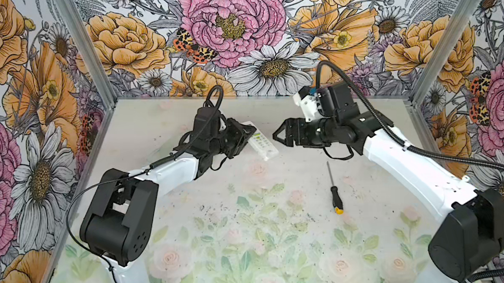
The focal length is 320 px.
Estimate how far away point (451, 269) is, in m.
0.48
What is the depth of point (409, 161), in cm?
52.8
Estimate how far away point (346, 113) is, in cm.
65.1
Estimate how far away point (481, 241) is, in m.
0.48
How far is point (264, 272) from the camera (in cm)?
83.5
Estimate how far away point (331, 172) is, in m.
1.03
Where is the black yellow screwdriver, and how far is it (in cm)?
(338, 205), 94.0 cm
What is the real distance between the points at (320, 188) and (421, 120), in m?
0.56
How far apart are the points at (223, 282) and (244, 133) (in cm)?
38.5
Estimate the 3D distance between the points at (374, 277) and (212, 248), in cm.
43.1
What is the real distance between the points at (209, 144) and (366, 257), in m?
0.52
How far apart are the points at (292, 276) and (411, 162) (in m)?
0.47
